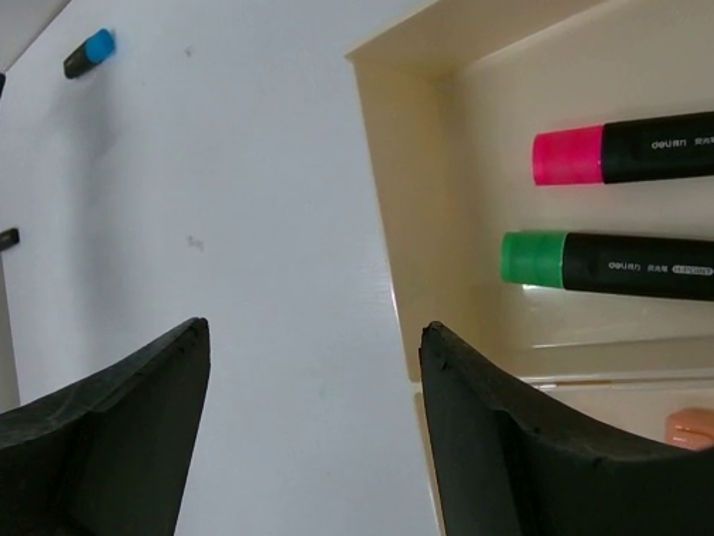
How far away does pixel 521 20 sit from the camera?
0.262 meters

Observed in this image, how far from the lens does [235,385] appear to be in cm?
47.1

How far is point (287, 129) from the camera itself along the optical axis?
15.90 inches

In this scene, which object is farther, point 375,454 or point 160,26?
point 160,26

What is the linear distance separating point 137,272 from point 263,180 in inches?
8.71

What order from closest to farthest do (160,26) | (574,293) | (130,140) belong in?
(574,293), (160,26), (130,140)

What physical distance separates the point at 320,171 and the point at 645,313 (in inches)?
8.71

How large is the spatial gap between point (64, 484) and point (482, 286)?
0.849ft

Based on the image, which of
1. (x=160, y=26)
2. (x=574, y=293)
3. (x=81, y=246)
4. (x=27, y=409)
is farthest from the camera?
(x=81, y=246)

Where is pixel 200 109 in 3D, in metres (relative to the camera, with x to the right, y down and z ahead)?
(-0.136, -0.137, 0.472)

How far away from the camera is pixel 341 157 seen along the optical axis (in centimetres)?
37.3

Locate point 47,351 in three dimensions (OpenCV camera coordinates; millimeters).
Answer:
(-431, 116, 753)

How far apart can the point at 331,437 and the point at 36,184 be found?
0.584 metres

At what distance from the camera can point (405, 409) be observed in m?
0.355

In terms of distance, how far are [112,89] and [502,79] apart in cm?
44.5

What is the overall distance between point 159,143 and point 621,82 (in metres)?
0.407

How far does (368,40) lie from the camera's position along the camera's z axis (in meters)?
0.256

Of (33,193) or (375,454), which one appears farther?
(33,193)

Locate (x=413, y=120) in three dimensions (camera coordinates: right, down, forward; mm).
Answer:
(30, -77, 292)

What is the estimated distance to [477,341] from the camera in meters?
0.300

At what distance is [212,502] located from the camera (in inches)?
20.11

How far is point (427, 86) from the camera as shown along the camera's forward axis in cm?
30.7

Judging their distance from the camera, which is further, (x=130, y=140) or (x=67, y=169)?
(x=67, y=169)
